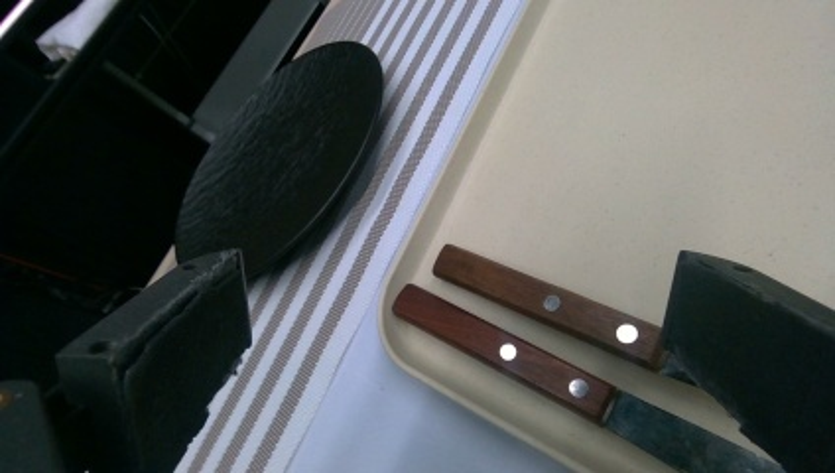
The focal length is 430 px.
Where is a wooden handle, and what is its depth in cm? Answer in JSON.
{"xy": [473, 336], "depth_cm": 16.6}
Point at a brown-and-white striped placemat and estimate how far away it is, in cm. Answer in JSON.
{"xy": [436, 40], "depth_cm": 30.1}
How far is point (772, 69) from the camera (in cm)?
16.0
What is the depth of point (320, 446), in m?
0.20
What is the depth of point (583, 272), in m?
0.17
